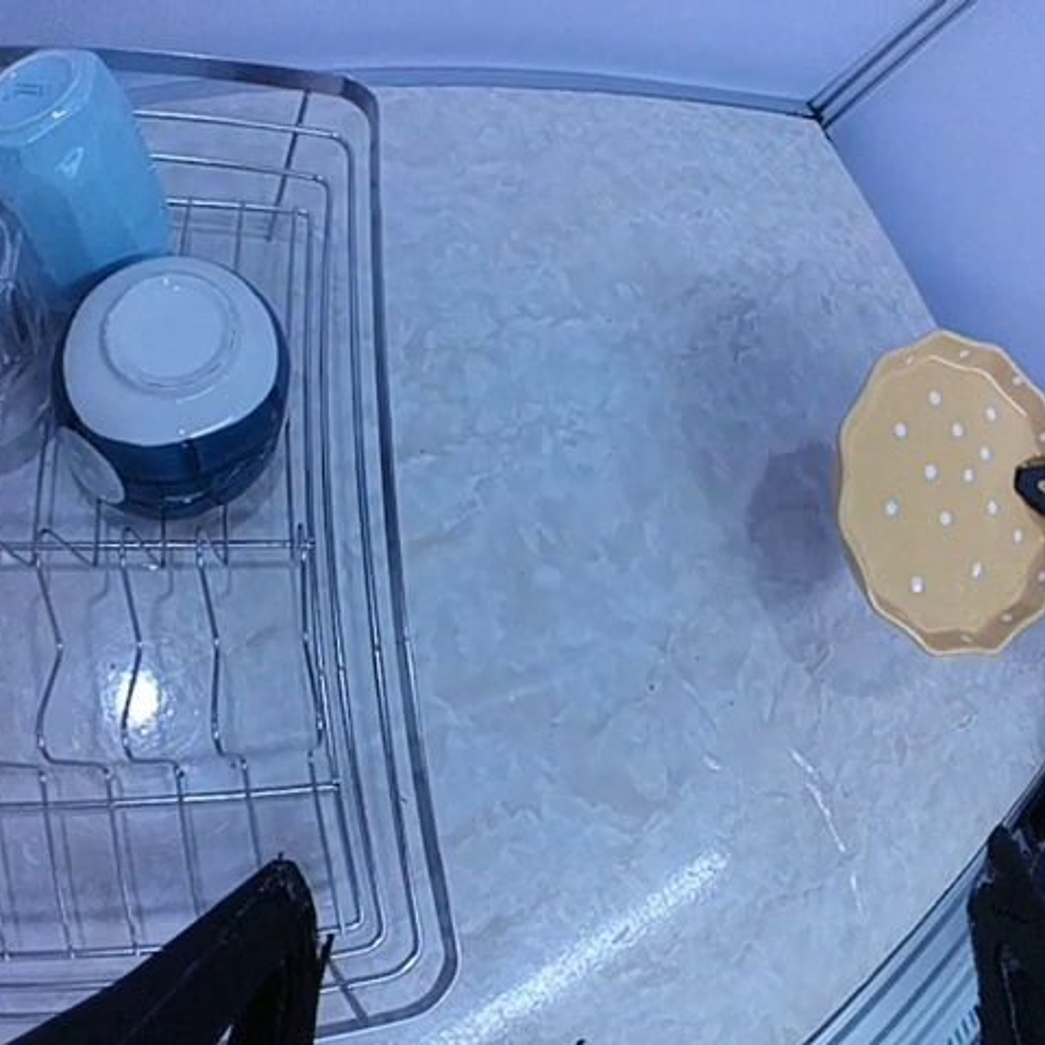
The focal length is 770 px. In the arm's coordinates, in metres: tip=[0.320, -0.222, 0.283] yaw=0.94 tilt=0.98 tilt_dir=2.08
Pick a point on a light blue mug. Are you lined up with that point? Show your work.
Light blue mug: at (55, 142)
Where the gripper would land if lowered straight down: (325, 843)
Gap right in the image ≈ -0.170 m
Gap up in the image ≈ 0.229 m
Image right, in the arm's axes = (cos(yaw), sin(yaw)) = (cos(0.94), sin(0.94)) = (0.590, 0.808)
Image up, in the arm's axes = (-sin(yaw), cos(yaw)) = (-0.808, 0.590)
Move = gap right × image right + gap up × image up = -0.170 × (0.590, 0.808) + 0.229 × (-0.808, 0.590) = (-0.285, -0.002) m
New position = tip + move = (0.320, -0.222) + (-0.285, -0.002) = (0.035, -0.224) m
Length of the move = √((-0.285)² + (-0.002)²) = 0.285 m
Lined up (within 0.02 m)? 0.285 ≥ 0.02, so no
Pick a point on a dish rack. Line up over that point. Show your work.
Dish rack: at (197, 706)
Where the gripper would land if lowered straight down: (325, 843)
Gap right in the image ≈ -0.064 m
Gap up in the image ≈ 0.056 m
Image right, in the arm's axes = (cos(yaw), sin(yaw)) = (cos(0.94), sin(0.94)) = (0.590, 0.808)
Image up, in the arm's axes = (-sin(yaw), cos(yaw)) = (-0.808, 0.590)
Move = gap right × image right + gap up × image up = -0.064 × (0.590, 0.808) + 0.056 × (-0.808, 0.590) = (-0.083, -0.019) m
New position = tip + move = (0.320, -0.222) + (-0.083, -0.019) = (0.237, -0.241) m
Length of the move = √((-0.083)² + (-0.019)²) = 0.085 m
Lined up before moving (within 0.02 m)? 0.085 ≥ 0.02, so no
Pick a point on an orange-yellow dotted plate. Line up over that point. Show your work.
Orange-yellow dotted plate: at (950, 554)
Where the gripper would land if lowered straight down: (325, 843)
Gap right in the image ≈ 0.320 m
Gap up in the image ≈ 0.158 m
Image right, in the arm's axes = (cos(yaw), sin(yaw)) = (cos(0.94), sin(0.94)) = (0.590, 0.808)
Image up, in the arm's axes = (-sin(yaw), cos(yaw)) = (-0.808, 0.590)
Move = gap right × image right + gap up × image up = 0.320 × (0.590, 0.808) + 0.158 × (-0.808, 0.590) = (0.061, 0.352) m
New position = tip + move = (0.320, -0.222) + (0.061, 0.352) = (0.381, 0.130) m
Length of the move = √(0.061² + 0.352²) = 0.357 m
Lined up before moving (within 0.02 m)? 0.357 ≥ 0.02, so no
